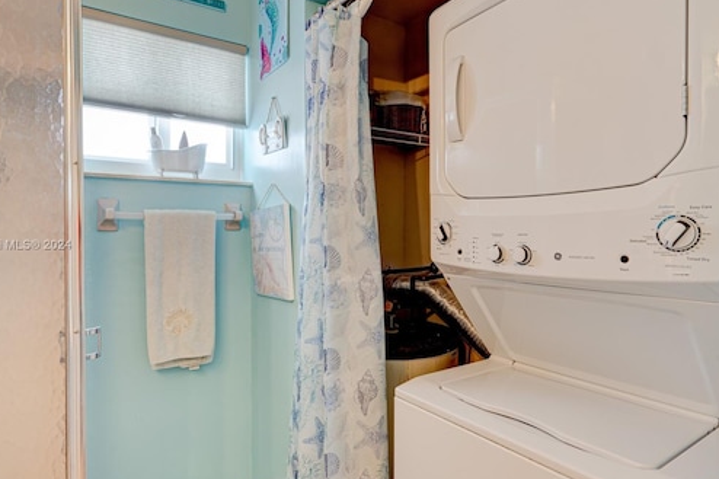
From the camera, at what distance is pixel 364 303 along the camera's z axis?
1468 mm

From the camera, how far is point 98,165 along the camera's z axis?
76.9 inches

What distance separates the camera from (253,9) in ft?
7.09

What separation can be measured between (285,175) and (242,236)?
19.9 inches

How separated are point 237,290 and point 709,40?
198 centimetres

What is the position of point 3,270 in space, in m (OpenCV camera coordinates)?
(-1.02, 0.09, 1.18)

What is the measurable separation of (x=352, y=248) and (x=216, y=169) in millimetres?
1152

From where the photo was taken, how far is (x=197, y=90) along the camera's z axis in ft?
6.87

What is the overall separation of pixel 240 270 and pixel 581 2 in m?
1.79

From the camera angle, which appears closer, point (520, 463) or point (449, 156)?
point (520, 463)

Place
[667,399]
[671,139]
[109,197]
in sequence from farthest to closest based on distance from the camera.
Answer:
[109,197]
[667,399]
[671,139]

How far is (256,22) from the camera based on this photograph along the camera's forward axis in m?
2.13

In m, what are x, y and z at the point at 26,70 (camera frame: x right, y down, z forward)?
(-0.97, -0.49, 1.22)

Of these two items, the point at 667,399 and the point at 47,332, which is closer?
the point at 667,399

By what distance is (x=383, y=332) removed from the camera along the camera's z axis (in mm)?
1478

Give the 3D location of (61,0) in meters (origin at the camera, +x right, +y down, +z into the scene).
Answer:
(-0.90, -0.72, 1.26)

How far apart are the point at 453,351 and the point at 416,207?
2.43 feet

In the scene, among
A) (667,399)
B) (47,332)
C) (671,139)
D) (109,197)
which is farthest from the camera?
(109,197)

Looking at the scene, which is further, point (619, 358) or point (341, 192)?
point (341, 192)

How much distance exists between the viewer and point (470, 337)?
162 centimetres

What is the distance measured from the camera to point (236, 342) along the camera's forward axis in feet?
7.11

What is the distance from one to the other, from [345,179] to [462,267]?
53 cm

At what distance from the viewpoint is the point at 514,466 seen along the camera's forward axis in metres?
0.90
